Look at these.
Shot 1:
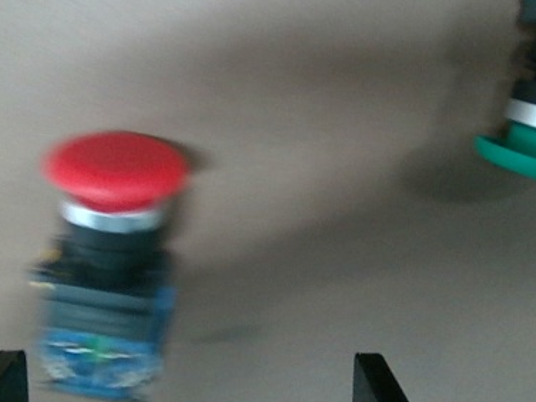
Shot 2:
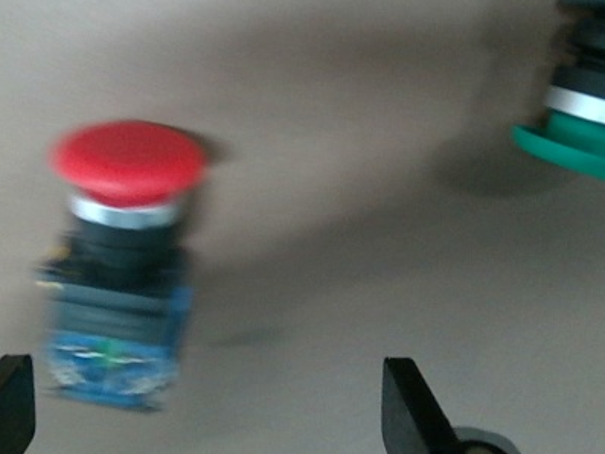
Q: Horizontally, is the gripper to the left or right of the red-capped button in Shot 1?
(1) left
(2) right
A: (2)
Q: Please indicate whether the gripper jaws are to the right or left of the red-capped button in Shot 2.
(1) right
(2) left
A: (1)
